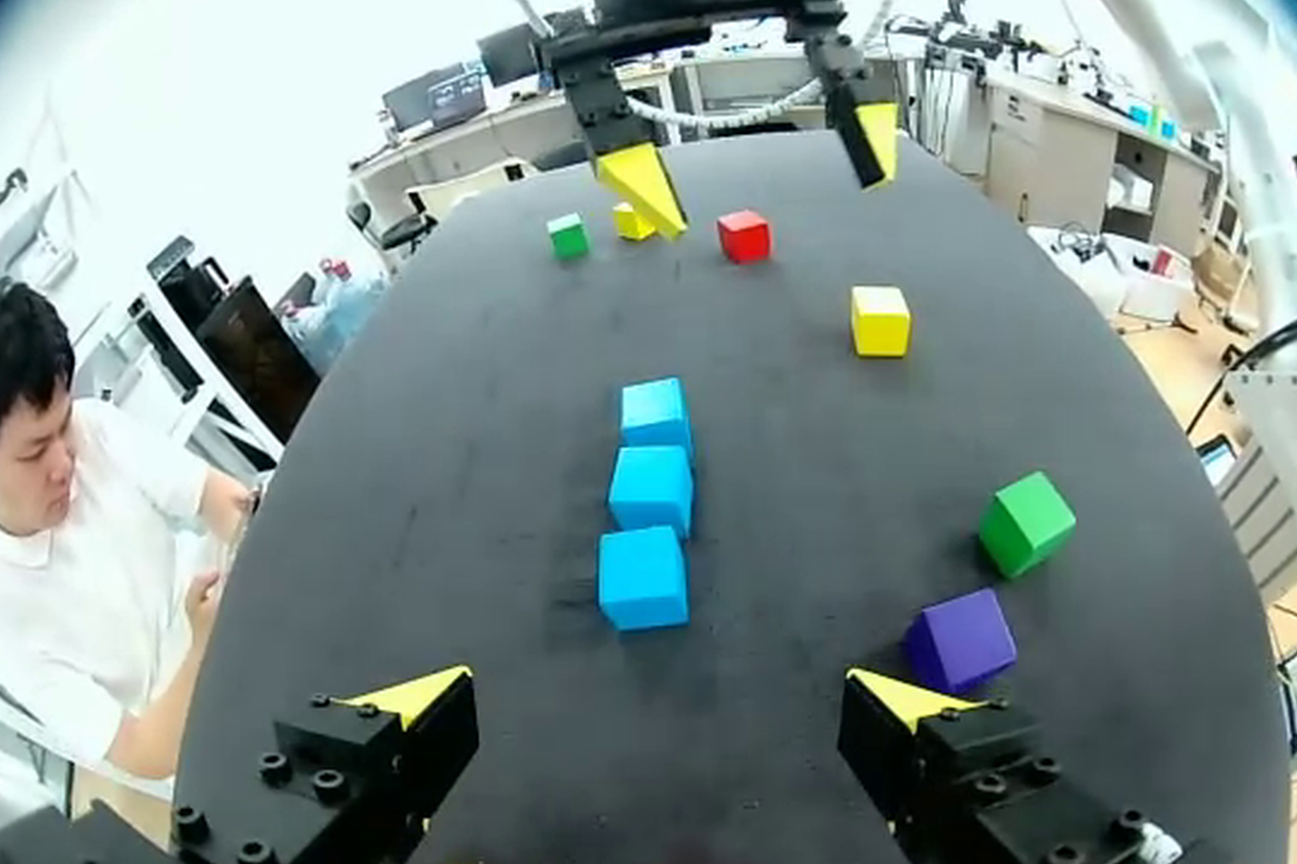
Input: Estimate the distance that separates the green cube at pixel column 1026, row 523 and the blue cube at pixel column 641, row 564.
Output: 15.7 cm
Input: Estimate the distance that separates the yellow cube at pixel column 881, row 318 and the purple cube at pixel column 956, row 643.
Output: 18.5 cm
Input: Is the breadth of the blue cube at pixel column 641, row 564 smaller than 1 cm? (Y/N)
Output: N
